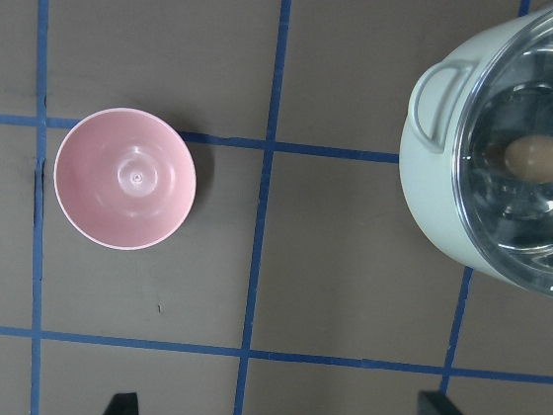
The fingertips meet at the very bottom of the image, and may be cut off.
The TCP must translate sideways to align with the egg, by 10.1 inches right.
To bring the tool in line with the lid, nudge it right.
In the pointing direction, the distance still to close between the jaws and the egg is 10.9 inches.
